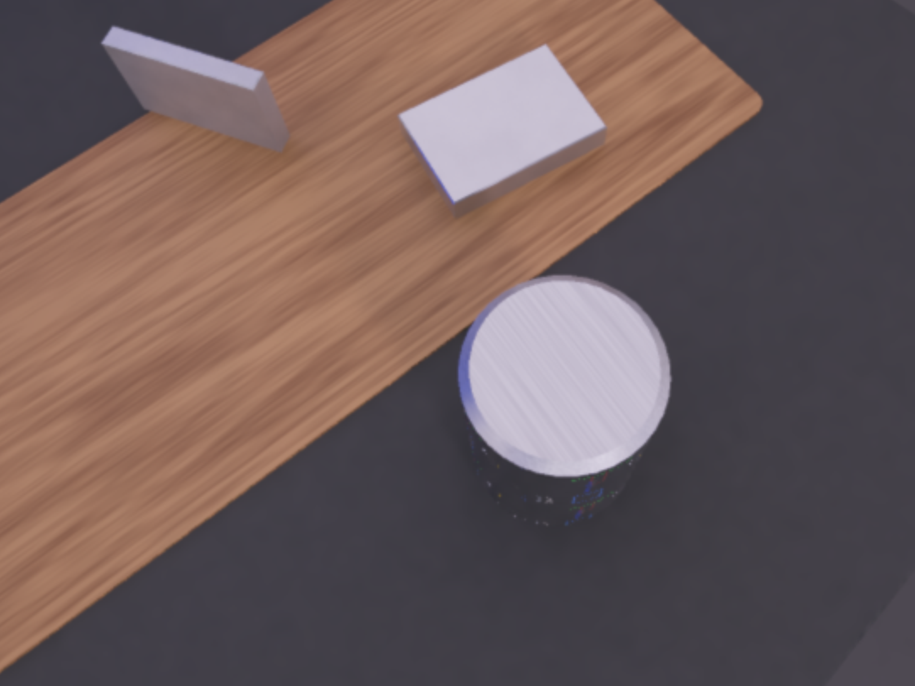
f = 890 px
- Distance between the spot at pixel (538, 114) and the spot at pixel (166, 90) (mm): 189 millimetres
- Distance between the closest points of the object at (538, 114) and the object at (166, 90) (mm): 59 millimetres
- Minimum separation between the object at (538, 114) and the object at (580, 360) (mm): 89 millimetres
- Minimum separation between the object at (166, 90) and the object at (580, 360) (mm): 173 millimetres
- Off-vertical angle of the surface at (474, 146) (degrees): 90°
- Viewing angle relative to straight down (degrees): 21°
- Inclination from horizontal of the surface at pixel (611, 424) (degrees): 0°
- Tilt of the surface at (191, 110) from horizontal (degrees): 90°
